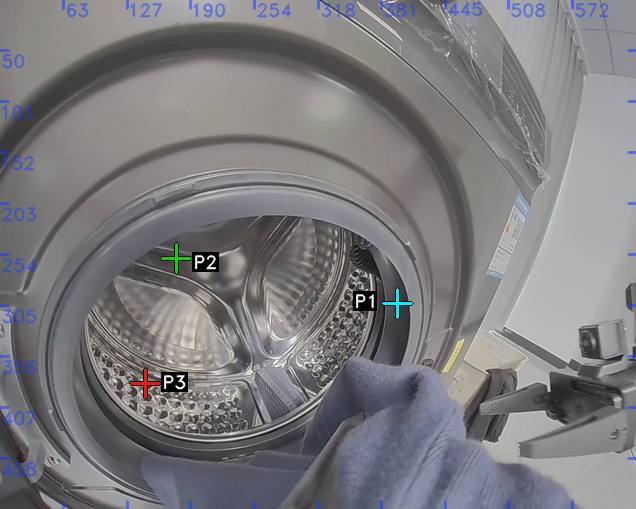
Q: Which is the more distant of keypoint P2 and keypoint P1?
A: keypoint P2
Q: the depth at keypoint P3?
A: 36.6 cm
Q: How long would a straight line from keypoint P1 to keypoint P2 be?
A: 34.4 cm
